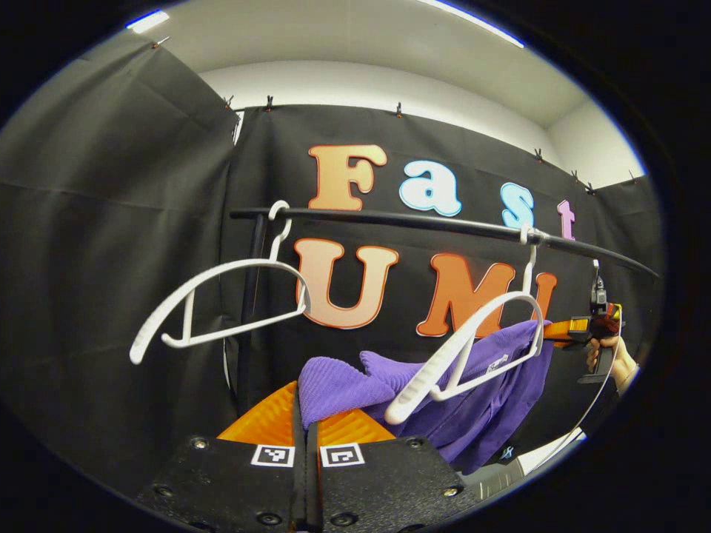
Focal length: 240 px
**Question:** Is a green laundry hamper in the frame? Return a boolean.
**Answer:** False

